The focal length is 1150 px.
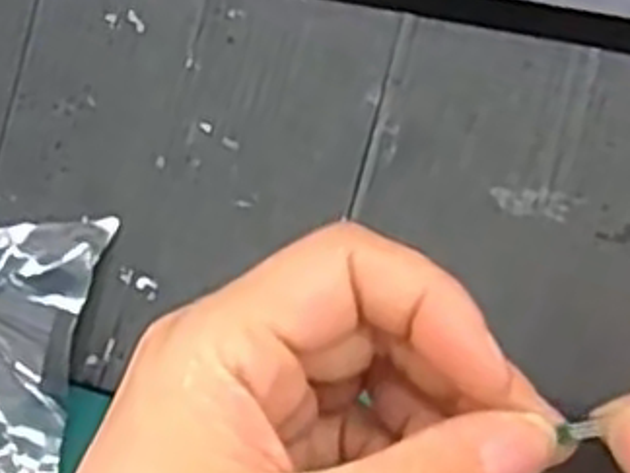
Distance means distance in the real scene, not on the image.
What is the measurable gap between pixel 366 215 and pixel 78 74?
0.094 metres

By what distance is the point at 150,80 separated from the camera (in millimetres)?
330

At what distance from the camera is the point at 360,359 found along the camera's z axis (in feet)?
0.777

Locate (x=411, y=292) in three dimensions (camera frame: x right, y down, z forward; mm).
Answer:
(18, 11, 222)

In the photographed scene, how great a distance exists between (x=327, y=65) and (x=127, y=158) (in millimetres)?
62

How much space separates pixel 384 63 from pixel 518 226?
2.26 inches

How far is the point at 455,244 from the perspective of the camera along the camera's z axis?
31.3 centimetres

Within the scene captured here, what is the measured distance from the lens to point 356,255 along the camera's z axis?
224 millimetres

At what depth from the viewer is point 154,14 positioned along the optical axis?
332mm

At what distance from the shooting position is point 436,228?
0.314 metres

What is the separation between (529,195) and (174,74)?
0.342 feet

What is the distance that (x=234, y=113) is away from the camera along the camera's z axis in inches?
12.86

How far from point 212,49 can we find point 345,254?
12.5 centimetres

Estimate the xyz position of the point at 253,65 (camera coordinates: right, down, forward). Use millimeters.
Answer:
(-18, -48, 327)

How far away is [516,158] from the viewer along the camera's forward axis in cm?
31.2

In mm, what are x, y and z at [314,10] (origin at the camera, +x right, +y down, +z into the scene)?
(-1, -63, 326)

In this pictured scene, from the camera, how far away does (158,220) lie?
12.75 inches
